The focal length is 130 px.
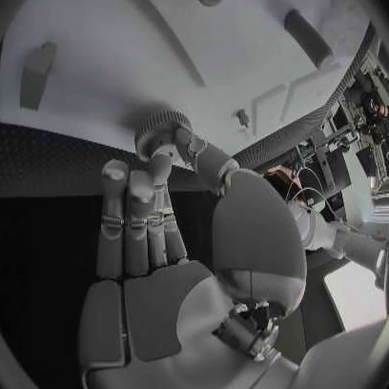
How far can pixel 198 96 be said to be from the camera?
0.12 m

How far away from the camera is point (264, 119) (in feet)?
0.61

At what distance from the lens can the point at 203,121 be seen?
0.514 feet

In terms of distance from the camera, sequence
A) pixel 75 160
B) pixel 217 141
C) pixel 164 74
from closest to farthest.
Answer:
pixel 164 74, pixel 75 160, pixel 217 141

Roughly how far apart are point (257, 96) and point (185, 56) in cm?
11.1

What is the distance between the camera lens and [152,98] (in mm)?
98

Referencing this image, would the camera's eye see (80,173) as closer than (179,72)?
No

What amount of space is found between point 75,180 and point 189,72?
0.20m

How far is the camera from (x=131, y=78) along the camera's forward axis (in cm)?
7.2

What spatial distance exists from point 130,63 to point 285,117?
28.0cm

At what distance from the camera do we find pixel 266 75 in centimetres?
10.7

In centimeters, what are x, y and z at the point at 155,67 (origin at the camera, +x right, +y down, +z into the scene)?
(-2.8, -7.5, 7.4)

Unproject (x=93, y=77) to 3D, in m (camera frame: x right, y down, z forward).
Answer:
(-0.068, -0.063, 0.056)

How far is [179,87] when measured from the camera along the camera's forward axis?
9.8cm

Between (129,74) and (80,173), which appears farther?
(80,173)

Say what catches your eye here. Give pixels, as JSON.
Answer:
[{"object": "small gear", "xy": [160, 131]}]

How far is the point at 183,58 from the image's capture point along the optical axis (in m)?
0.07
